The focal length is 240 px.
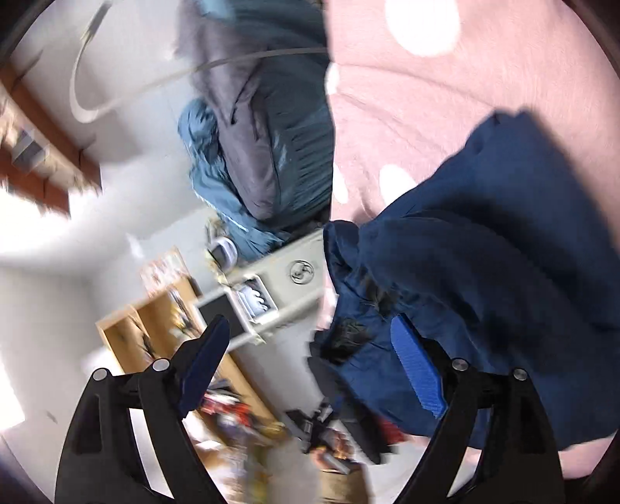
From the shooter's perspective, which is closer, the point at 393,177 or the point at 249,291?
the point at 393,177

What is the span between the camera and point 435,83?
153 mm

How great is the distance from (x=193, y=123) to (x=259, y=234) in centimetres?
84.9

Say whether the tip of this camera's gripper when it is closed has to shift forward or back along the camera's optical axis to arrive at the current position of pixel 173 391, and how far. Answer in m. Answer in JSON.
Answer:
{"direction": "back", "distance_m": 0.064}

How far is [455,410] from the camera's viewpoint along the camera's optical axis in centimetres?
5.2

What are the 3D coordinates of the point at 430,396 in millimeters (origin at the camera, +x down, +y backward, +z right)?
(53, -70, 45)

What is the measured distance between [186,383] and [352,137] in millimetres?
343

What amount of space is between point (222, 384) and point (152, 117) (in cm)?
180.9

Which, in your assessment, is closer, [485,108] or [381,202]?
[485,108]

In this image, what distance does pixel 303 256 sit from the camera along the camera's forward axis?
4.905ft

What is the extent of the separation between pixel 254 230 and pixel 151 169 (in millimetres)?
960

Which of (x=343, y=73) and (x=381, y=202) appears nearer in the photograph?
(x=343, y=73)

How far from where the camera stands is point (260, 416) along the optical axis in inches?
56.62

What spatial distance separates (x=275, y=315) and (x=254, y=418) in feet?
2.822

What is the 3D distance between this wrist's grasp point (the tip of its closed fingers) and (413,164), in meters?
0.220

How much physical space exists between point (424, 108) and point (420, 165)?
71mm

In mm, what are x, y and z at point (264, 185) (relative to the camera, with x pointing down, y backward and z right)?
(-313, -1029, -205)

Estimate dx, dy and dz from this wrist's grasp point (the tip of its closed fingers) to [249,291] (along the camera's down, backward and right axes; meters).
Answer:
(0.183, -1.302, -0.376)

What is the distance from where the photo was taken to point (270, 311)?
4.643 feet

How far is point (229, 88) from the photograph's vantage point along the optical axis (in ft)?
1.526

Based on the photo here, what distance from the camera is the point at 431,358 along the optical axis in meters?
0.080

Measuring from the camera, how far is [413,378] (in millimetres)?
89

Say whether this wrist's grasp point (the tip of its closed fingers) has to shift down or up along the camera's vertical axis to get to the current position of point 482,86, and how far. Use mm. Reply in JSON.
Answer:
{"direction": "up", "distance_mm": 172}

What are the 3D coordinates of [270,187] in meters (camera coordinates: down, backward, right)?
(-0.312, -1.056, -0.181)

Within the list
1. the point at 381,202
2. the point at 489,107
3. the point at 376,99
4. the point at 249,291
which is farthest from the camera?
the point at 249,291

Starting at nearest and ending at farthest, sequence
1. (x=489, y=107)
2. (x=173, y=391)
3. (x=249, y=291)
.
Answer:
1. (x=173, y=391)
2. (x=489, y=107)
3. (x=249, y=291)

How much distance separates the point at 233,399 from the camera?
142.1 cm
